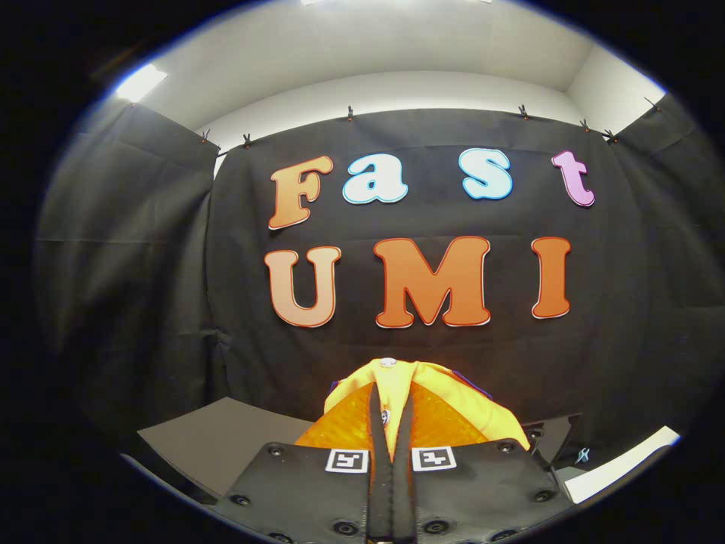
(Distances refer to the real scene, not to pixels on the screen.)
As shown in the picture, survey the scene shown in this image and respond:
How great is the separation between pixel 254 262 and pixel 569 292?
1219mm

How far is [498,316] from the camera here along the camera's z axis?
2.286ft

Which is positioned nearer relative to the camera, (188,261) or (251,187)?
(188,261)

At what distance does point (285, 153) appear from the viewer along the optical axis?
0.968 metres

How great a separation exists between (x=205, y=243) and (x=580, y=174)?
1698mm

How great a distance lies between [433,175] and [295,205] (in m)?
0.542

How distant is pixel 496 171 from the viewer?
0.734 m

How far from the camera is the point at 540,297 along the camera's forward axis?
2.163 feet

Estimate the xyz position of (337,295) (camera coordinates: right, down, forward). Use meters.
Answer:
(-0.088, 0.090, 0.831)

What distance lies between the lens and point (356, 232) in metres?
0.837

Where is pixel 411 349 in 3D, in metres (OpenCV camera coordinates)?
(0.158, 0.297, 0.763)

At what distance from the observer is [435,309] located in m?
0.749

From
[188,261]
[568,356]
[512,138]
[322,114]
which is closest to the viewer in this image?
[568,356]

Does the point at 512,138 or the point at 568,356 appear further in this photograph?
the point at 512,138

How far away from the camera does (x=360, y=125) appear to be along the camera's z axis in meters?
0.906

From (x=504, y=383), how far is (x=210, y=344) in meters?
1.227

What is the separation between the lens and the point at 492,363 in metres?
0.688
